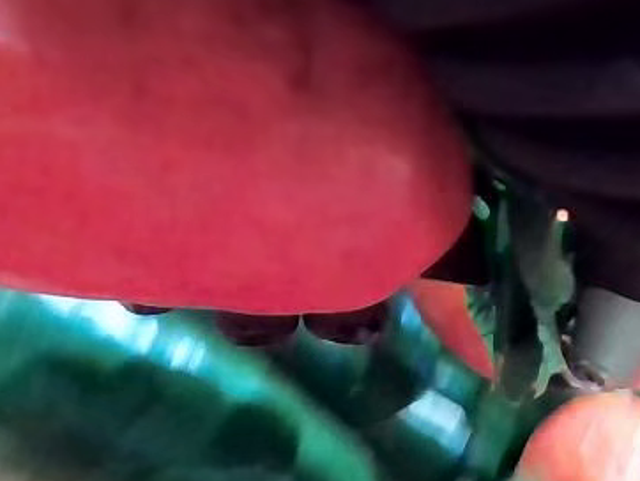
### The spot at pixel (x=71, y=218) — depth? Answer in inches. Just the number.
2.8

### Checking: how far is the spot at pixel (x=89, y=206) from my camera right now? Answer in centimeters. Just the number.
7.1

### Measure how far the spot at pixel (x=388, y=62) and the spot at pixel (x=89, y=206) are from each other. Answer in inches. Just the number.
1.7

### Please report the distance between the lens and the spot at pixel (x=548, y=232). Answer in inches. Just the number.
3.1

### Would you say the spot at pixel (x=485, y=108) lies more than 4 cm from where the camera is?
yep

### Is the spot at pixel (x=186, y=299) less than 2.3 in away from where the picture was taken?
nope

